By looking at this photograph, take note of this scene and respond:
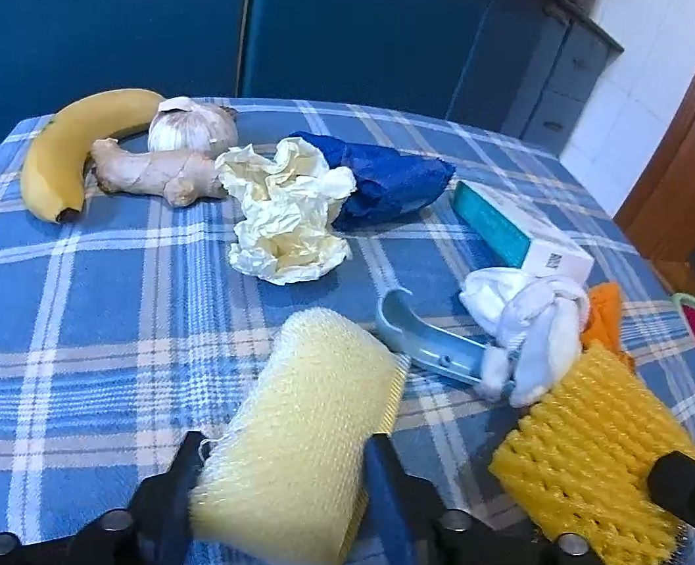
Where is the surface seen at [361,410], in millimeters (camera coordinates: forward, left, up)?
(120, -5, -39)

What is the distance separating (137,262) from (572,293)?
0.625 ft

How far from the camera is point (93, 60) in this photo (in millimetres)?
348

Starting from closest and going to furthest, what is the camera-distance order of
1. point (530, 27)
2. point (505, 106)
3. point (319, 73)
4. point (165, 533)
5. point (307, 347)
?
point (165, 533) → point (307, 347) → point (319, 73) → point (530, 27) → point (505, 106)

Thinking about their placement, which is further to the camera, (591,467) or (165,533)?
(591,467)

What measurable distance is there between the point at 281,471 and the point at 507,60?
958mm

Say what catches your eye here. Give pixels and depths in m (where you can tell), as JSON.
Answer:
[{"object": "pale yellow foam net", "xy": [307, 434]}, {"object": "blue wrapper", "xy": [386, 184], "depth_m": 0.204}, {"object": "white cloth", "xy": [530, 322], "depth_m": 0.157}, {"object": "banana", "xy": [70, 151], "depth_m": 0.179}]

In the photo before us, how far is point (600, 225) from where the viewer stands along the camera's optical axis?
0.329 metres

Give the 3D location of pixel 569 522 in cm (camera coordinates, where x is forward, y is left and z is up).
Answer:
(9.2, -7.0, -6.7)

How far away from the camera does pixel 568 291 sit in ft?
0.506

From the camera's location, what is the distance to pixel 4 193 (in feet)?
0.589

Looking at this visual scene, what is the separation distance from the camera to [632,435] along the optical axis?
10.5 centimetres

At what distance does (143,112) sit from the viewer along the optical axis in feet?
0.764

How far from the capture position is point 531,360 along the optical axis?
0.144 metres

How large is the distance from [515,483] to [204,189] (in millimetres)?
189

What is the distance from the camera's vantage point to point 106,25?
328 mm

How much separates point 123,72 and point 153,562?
502 millimetres

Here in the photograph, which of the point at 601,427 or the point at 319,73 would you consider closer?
the point at 601,427
